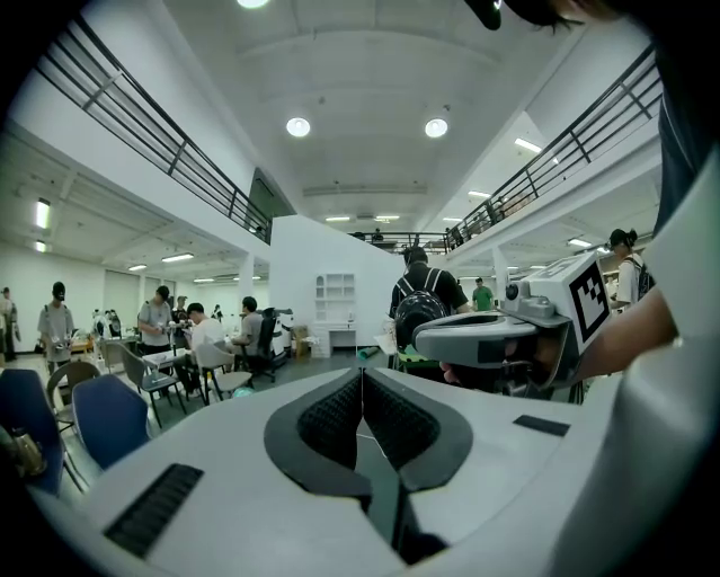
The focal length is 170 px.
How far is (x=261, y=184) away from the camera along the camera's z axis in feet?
18.063

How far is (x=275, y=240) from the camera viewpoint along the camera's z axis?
15.219 ft

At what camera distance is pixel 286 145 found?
427.3 cm

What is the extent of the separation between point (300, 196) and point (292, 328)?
6.081 meters

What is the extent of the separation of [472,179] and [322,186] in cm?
619.9

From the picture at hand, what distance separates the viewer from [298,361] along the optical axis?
11.543 ft

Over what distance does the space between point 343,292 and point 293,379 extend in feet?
7.901

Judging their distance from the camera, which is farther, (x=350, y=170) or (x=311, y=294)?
(x=350, y=170)

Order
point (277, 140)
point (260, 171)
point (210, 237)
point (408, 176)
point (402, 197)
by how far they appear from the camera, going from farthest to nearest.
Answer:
point (402, 197)
point (408, 176)
point (260, 171)
point (277, 140)
point (210, 237)

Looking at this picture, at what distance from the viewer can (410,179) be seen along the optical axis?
20.585ft

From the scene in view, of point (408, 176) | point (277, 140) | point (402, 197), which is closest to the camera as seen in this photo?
point (277, 140)

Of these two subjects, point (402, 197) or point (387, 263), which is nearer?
point (387, 263)

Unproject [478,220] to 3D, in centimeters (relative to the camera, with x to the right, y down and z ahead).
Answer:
(389.5, -223.9, 472.5)

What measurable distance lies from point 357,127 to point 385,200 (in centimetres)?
407.6

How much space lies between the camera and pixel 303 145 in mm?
4413

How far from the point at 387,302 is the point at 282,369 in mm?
3002

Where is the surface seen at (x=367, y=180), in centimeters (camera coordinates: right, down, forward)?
(32.7, -450.3, 640.9)

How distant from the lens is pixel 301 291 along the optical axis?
14.390ft

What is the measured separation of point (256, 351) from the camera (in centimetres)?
242.3

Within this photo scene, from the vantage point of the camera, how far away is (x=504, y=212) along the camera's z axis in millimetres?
3554

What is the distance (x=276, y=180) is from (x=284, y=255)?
2.687 m

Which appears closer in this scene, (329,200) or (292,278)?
(292,278)

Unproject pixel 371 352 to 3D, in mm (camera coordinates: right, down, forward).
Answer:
(270, 1539, 3968)
